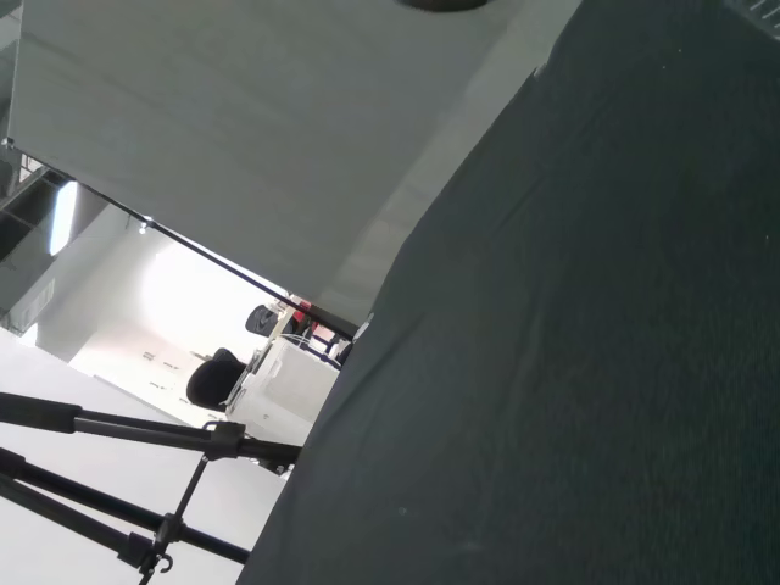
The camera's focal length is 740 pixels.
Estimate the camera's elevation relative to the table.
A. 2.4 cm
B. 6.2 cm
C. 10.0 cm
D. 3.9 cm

C

